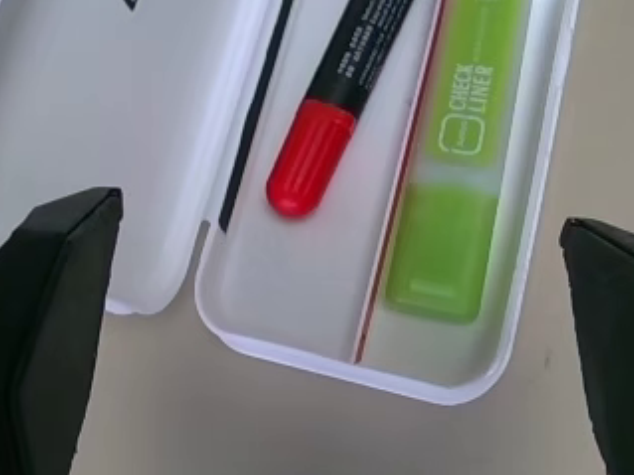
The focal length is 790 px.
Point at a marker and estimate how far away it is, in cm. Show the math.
Pixel: (364, 20)
Edges: (341, 23), (389, 46)
Size in the image = √((389 - 341)² + (46 - 23)²) = 53 px
Real size ≈ 1.6 cm
Depth = focal length × real size / size in the image = 790 × 1.6 / 53 = 23.8 cm
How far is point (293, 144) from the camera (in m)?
0.23
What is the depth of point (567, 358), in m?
0.20
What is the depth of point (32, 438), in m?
0.08
